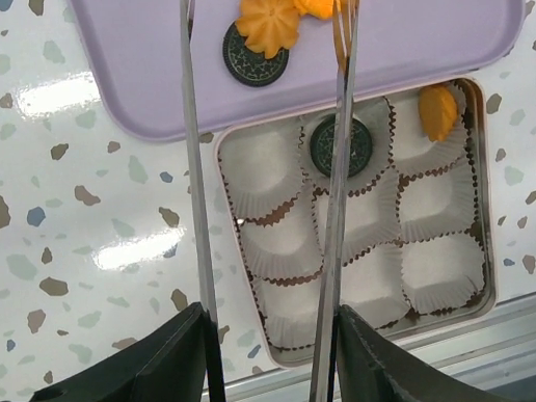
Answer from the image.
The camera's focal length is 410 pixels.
Q1. Gripper pointing at the black cookie at (x=248, y=67) with under 0.035 meters of offset from its axis?
a. Yes b. No
A1. a.

Q2. How much farther forward along the tool axis is the black cookie at (x=248, y=67) than the fingertips?
a. 0.096 meters b. 0.193 meters
A2. b.

Q3. Give me the side offset to the orange cookie at (x=437, y=106), measured from the fingertips.
a. left: 0.109 meters b. right: 0.109 meters
A3. b.

Q4. How close are the fingertips to the purple tray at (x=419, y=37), distance-wise?
a. 0.252 meters b. 0.528 meters
A4. a.

